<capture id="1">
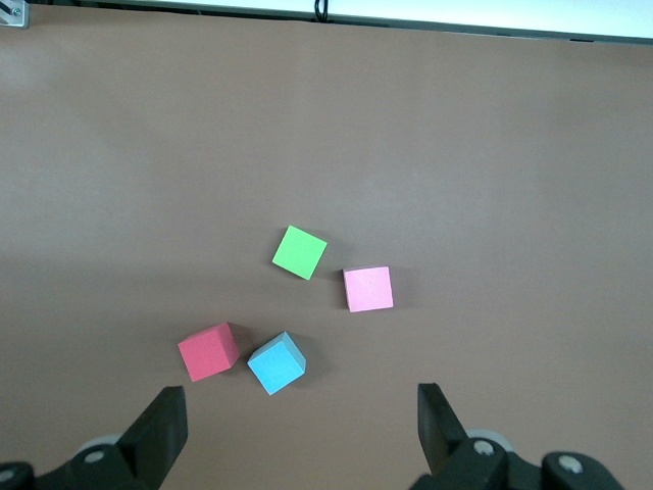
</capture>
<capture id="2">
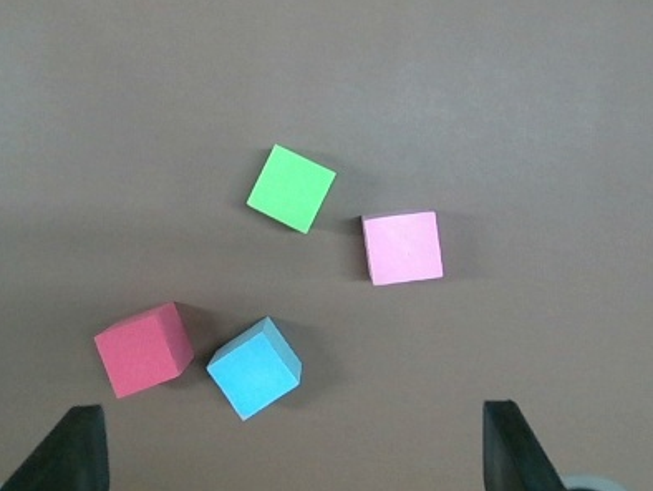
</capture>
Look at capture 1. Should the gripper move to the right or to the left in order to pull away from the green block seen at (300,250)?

Right.

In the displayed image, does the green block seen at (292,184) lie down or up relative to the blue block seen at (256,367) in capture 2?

Up.

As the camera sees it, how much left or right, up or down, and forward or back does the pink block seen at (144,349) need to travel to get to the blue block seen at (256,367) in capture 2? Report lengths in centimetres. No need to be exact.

Right: 10 cm, down: 2 cm and back: 0 cm.

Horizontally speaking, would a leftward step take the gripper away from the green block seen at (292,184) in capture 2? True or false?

False.

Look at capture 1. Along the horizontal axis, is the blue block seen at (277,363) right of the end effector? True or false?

False.

